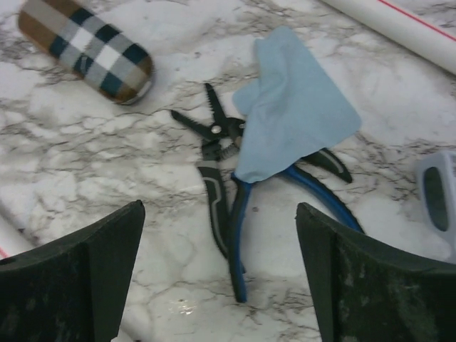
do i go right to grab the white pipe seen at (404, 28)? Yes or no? Yes
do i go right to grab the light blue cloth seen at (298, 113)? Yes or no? Yes
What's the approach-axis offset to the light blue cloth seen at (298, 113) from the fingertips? Approx. 12.6 centimetres
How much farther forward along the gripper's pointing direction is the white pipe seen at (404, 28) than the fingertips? Approx. 17.9 centimetres
